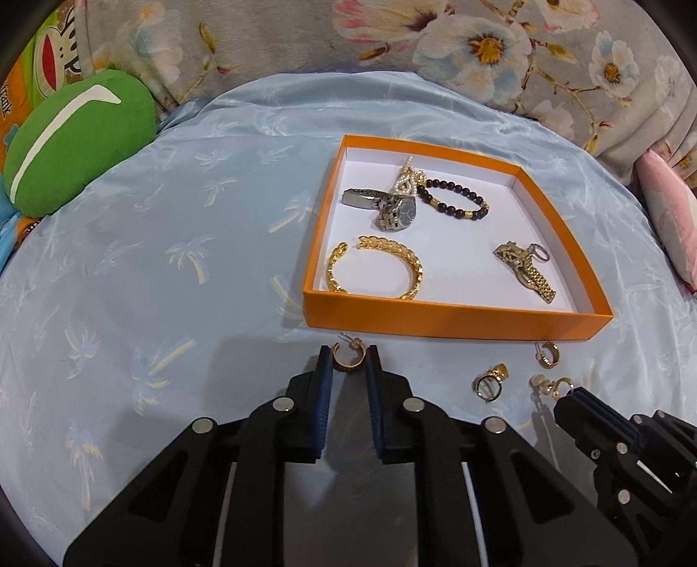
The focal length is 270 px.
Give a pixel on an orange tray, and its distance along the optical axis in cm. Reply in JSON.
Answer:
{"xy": [458, 320], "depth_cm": 12.5}

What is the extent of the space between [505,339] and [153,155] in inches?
17.78

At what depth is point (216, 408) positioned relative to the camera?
10.7 cm

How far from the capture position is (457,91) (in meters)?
0.37

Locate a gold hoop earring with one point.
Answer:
(347, 357)

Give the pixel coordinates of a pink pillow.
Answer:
(671, 217)

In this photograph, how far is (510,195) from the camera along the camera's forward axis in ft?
0.83

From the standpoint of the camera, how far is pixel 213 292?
151mm

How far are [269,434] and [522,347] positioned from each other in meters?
0.15

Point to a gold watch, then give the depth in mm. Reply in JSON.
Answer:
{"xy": [527, 272], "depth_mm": 167}

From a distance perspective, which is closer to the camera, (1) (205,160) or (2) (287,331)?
(2) (287,331)

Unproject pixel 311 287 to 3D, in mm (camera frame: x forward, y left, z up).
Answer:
(125, 17, -2)

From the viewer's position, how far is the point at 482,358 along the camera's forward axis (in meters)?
0.13

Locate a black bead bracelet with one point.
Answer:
(453, 202)

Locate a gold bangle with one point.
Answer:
[374, 272]

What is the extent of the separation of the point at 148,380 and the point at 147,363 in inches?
0.44

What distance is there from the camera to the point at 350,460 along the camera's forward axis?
0.321 ft

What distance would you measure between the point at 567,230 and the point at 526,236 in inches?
1.70

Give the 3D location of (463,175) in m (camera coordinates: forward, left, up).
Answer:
(0.263, -0.130, 0.121)

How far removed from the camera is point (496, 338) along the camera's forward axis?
0.14 m

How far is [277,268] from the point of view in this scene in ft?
0.55

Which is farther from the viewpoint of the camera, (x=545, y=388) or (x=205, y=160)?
(x=205, y=160)

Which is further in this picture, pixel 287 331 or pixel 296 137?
pixel 296 137
